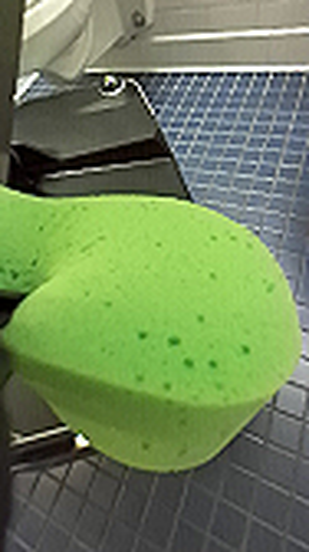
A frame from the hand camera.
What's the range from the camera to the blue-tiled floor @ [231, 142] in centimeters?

83.1 centimeters.

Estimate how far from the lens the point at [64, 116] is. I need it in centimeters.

57.1 centimeters.

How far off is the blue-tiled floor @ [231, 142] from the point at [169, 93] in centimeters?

36.3 centimeters.

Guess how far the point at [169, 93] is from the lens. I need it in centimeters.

102.0 centimeters.

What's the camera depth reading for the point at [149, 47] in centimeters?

104.4 centimeters.

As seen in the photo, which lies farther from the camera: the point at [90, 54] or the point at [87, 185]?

The point at [90, 54].

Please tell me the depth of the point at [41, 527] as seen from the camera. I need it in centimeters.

51.5 centimeters.

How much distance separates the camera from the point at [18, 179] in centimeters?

47.7 centimeters.

